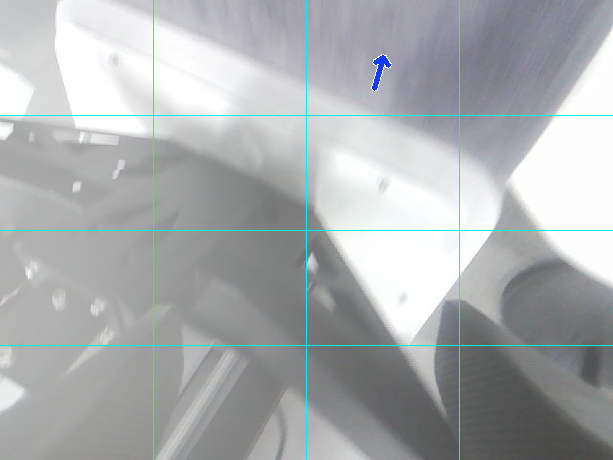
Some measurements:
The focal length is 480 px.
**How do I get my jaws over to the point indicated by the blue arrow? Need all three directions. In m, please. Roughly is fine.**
Right: 0.03m, up: 0.06m and forward: 0.06m.

